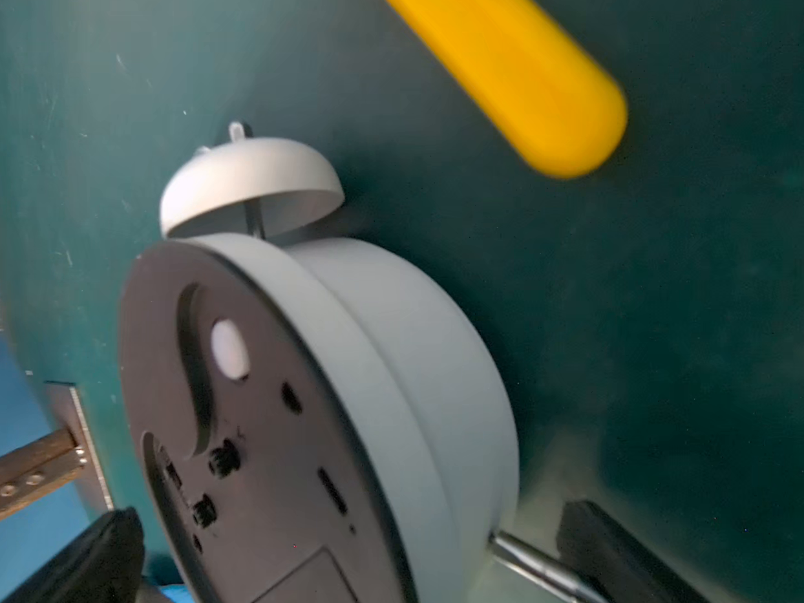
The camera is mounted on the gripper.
Distance from the fingertips to the yellow-handled screwdriver at pixel (546, 94): 8.7 centimeters.
